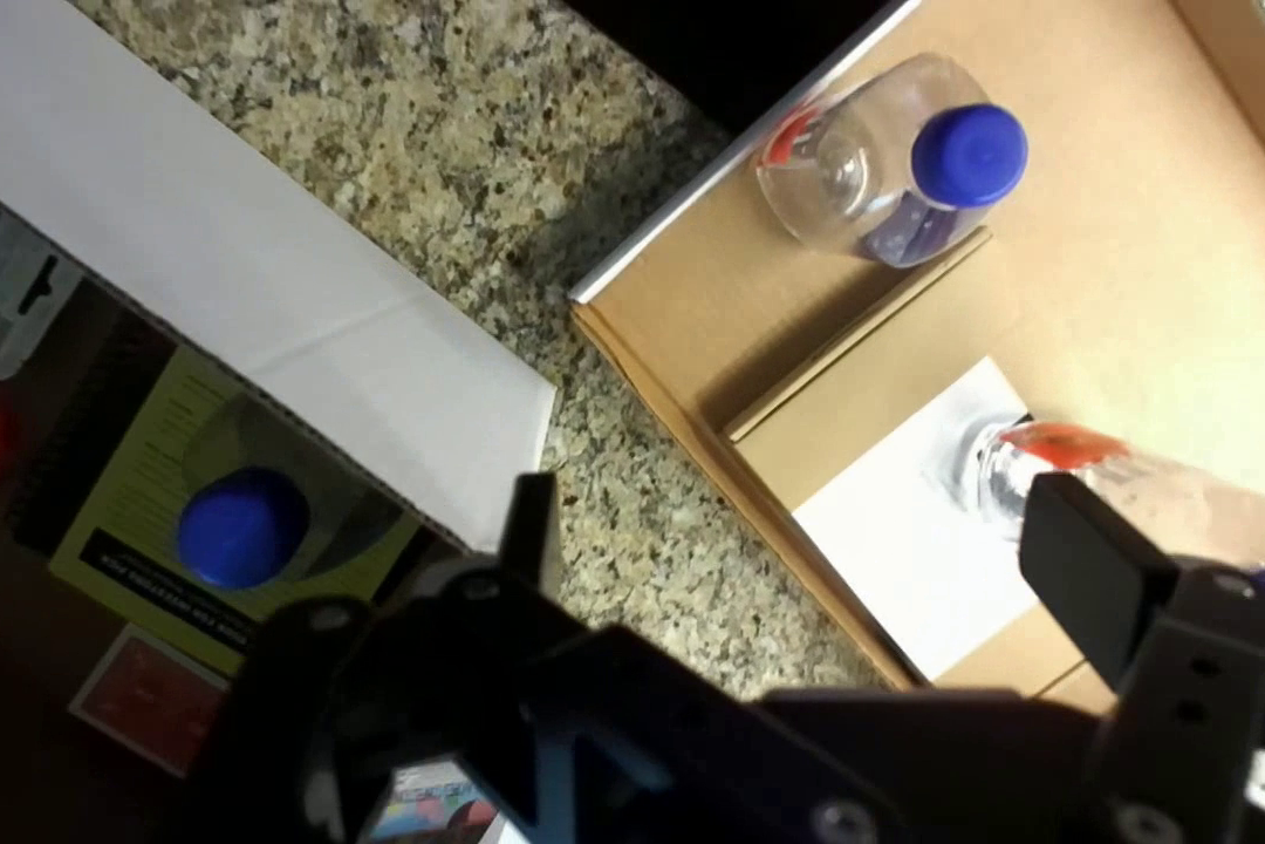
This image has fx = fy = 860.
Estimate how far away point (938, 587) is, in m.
0.458
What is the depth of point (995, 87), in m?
0.425
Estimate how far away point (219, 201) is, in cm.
28.5
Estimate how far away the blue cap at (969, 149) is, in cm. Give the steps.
True size: about 2.9 cm
Opposite edges: (969, 106), (969, 206)
Size in pixels = 206 - 106 = 100 px
Distance from the camera = focal length * true size / size in pixels = 860 * 2.9 / 100 = 24.9 cm
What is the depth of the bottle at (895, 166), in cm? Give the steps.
True size: about 6.6 cm
Opposite edges: (859, 87), (935, 253)
Size in pixels = sqrt((935 - 859)^2 + (253 - 87)^2) = 183 px
Distance from the camera = focal length * true size / size in pixels = 860 * 6.6 / 183 = 31.0 cm
